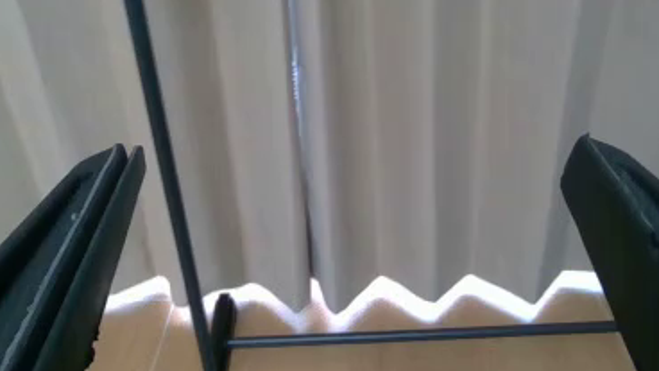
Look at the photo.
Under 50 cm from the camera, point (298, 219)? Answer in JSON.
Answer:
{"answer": false}
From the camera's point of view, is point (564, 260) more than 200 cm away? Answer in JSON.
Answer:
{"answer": false}
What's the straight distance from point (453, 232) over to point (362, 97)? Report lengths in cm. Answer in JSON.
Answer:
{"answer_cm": 31.2}
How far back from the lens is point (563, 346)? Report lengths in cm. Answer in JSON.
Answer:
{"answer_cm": 104.8}
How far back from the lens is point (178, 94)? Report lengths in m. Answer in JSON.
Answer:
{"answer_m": 0.932}
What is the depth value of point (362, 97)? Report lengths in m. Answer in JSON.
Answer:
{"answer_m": 0.932}
